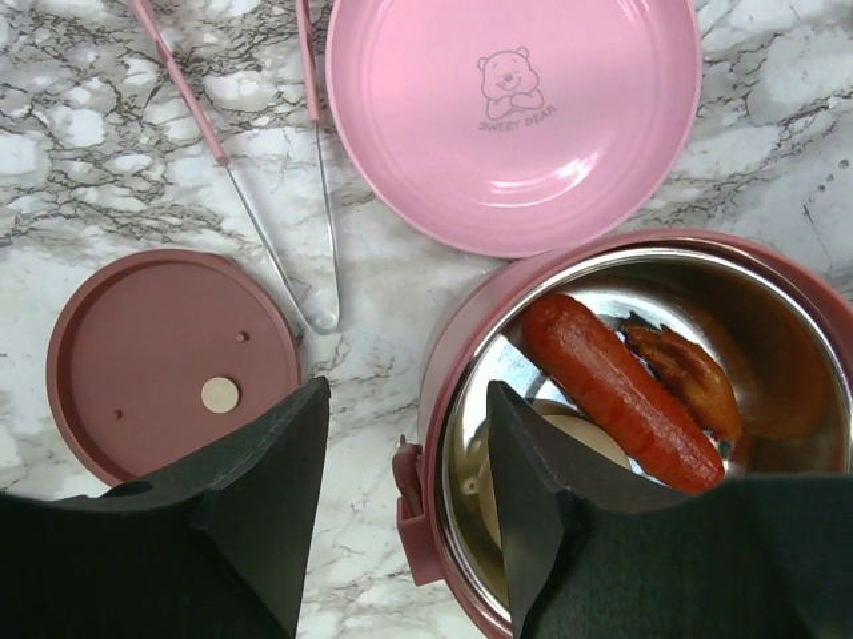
From the camera's viewpoint, on which side of the maroon lid is the red sausage located: right or left? Answer: Right.
Considering only the red sausage and the maroon lid, is the red sausage in the foreground or the background? Answer: The foreground.
Which way, left or right, should the view swing so the shot moves off the red sausage and onto the maroon lid? Answer: Left.
Adding atmospheric haze in post, where far objects fade toward gray, which of the maroon lid or the red sausage would keep more of its original color? Answer: The red sausage.
